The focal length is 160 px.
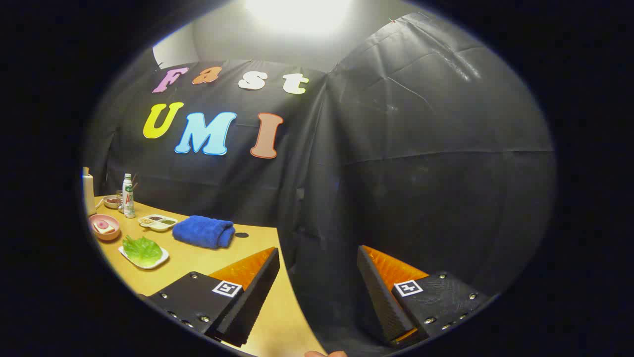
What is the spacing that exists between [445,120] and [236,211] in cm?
105.1

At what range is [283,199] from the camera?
0.95 metres

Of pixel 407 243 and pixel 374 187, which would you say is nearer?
pixel 407 243

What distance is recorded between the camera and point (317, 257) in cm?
72.2

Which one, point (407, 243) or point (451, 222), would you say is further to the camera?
point (407, 243)

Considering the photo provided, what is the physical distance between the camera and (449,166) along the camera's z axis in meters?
0.32

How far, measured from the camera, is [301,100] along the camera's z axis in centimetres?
104.2

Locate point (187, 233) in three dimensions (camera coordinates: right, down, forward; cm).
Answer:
(-41.8, 17.6, 35.6)

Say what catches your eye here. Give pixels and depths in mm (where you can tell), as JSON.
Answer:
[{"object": "folded blue towel", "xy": [204, 231], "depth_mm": 390}, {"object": "slim bottle", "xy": [128, 196]}, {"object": "pink bowl", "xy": [104, 227]}, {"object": "small white tray", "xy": [161, 260]}, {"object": "divided condiment dish", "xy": [157, 223]}, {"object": "desk", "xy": [198, 263], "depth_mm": 280}]

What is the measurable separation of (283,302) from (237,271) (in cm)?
23.8

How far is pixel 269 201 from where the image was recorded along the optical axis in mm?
921

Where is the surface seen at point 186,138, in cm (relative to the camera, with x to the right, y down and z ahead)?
(-82.8, -33.0, 70.0)

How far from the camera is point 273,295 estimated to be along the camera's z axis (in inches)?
9.61

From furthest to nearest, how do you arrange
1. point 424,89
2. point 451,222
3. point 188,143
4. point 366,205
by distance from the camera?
point 188,143 > point 366,205 > point 424,89 > point 451,222

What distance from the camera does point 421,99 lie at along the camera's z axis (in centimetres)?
37.7

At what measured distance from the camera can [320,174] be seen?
2.763ft

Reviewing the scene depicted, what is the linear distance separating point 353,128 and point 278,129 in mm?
517

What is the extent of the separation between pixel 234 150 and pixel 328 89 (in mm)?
853
